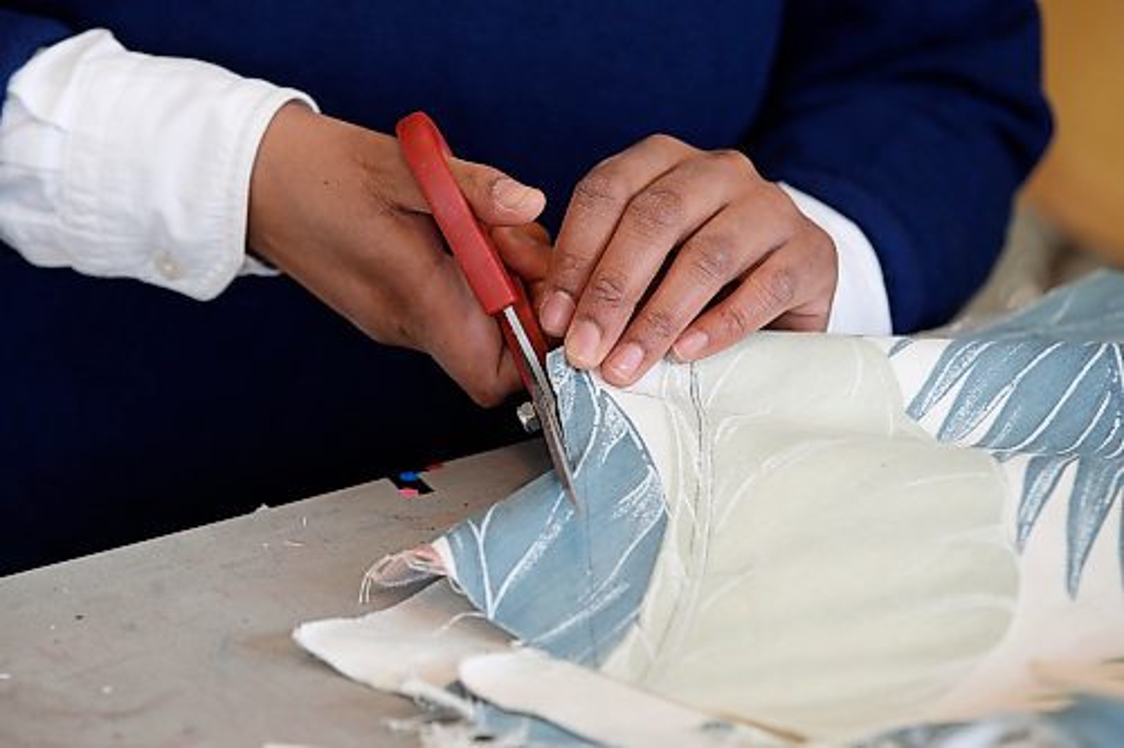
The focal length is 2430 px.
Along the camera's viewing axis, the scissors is 0.942 m out.
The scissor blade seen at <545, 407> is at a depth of 0.947 m.
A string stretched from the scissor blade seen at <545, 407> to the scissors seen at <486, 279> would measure 0.055 m.
